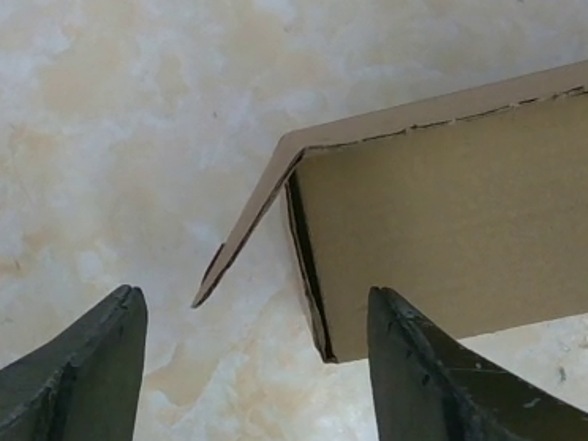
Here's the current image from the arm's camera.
- point column 15, row 286 distance from viewpoint: 0.37 m
- more remote of point column 384, row 388 and point column 64, row 89: point column 64, row 89
- measured depth of point column 3, row 340: 0.37 m
- point column 384, row 388 to point column 3, row 340 dist: 0.30 m
- distance from camera to point column 105, row 103: 0.38 m
- point column 130, row 413 distance from viewpoint: 0.13 m
- point column 304, row 367 depth value: 0.37 m
